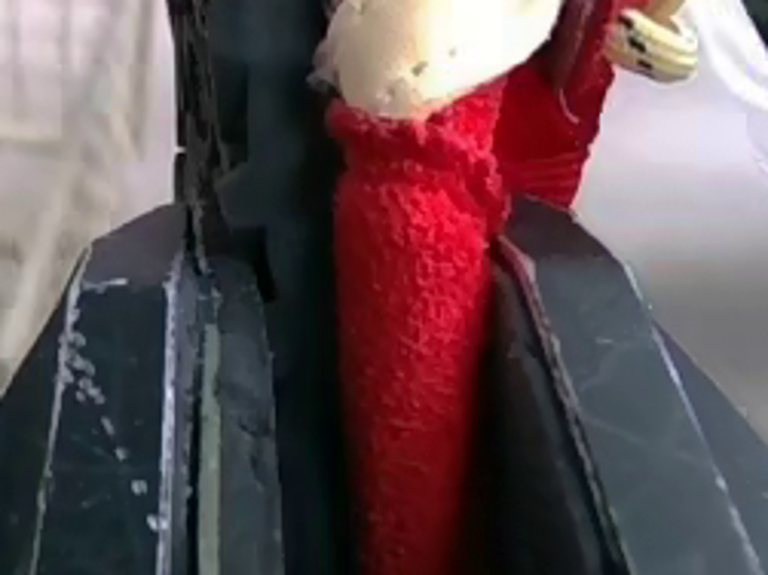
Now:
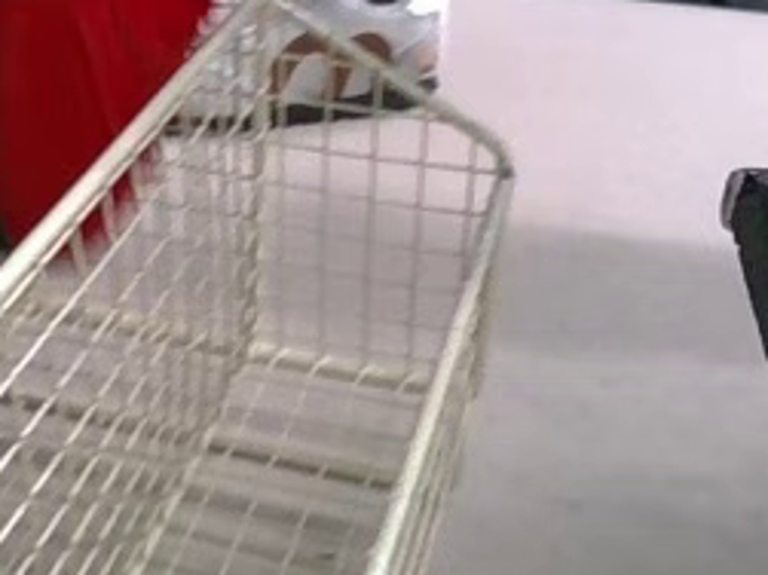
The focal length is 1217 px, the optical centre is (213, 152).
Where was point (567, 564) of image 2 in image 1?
hidden
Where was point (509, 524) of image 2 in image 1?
hidden
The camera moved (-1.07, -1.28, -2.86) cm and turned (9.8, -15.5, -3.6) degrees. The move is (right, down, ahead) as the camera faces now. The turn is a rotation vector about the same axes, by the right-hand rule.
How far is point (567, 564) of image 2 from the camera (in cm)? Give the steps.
Same point in image 1: hidden, so can't triangulate
Depth: about 33.7 cm
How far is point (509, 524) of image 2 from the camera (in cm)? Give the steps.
Same point in image 1: hidden, so can't triangulate
Depth: about 35.1 cm
